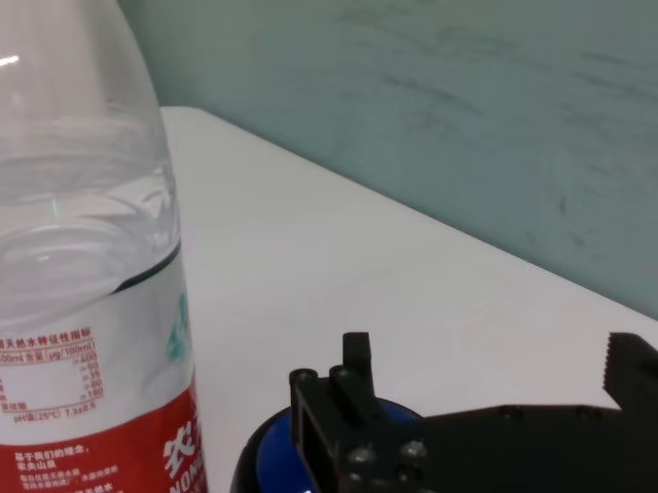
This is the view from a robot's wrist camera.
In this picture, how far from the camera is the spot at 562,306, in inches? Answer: About 15.0 in.
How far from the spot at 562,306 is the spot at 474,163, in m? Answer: I get 0.131 m.
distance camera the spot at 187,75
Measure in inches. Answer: Around 34.6 in.
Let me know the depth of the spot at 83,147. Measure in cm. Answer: It's about 13.1 cm away.
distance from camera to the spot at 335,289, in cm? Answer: Its depth is about 40.0 cm.
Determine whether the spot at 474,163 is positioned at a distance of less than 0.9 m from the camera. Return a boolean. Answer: true
